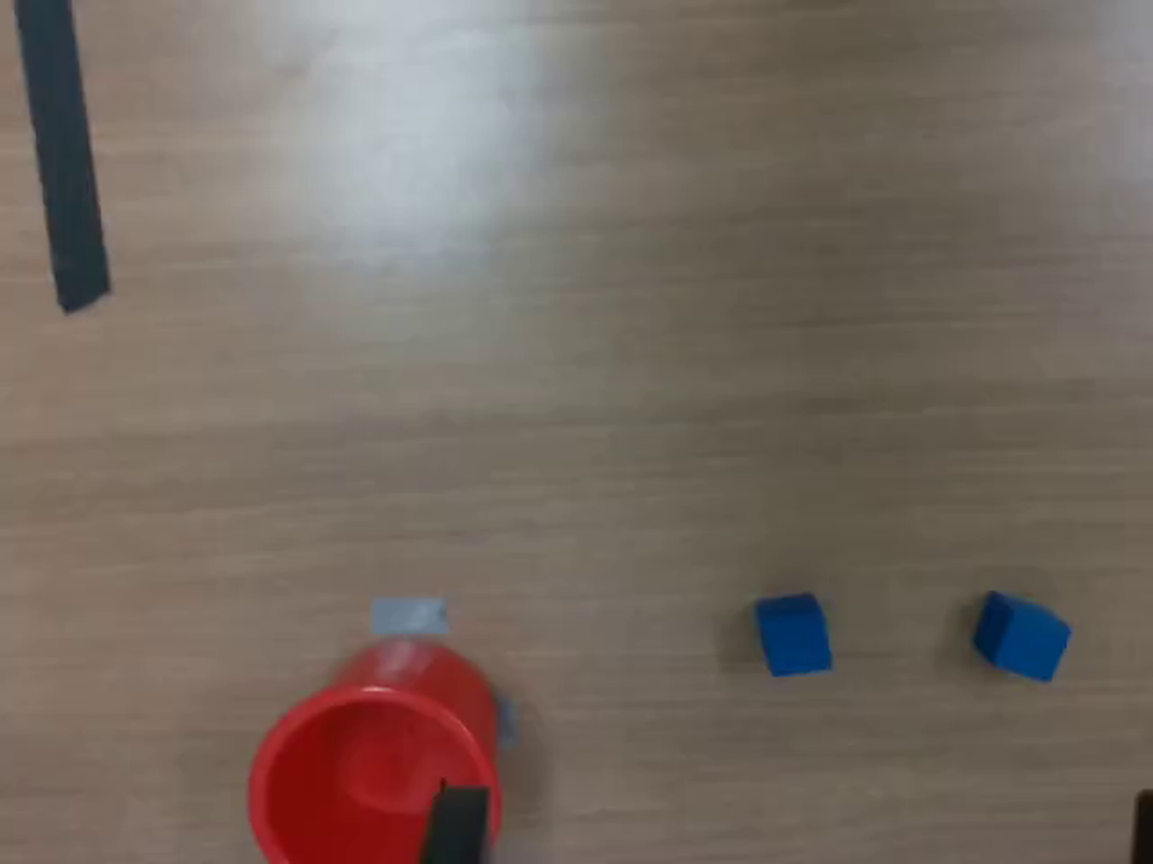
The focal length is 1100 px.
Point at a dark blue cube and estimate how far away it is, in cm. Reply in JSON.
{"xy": [789, 621], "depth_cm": 45.1}
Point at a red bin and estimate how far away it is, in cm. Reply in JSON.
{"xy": [350, 769], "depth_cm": 48.6}
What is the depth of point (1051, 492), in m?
0.464
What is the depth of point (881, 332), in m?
0.455
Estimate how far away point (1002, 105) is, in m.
0.440
